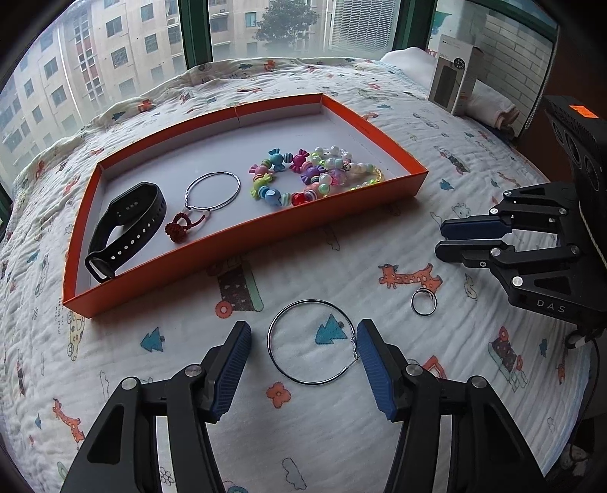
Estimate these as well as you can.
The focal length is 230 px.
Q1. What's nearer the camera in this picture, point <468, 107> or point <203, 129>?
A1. Point <203, 129>.

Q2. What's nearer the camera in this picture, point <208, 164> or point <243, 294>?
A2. Point <243, 294>.

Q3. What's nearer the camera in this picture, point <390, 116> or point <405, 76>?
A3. Point <390, 116>.

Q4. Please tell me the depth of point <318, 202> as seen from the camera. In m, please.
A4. 0.138 metres.

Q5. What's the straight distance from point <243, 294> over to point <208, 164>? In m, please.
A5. 0.144 metres.

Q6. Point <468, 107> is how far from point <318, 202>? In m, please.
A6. 0.512 metres.

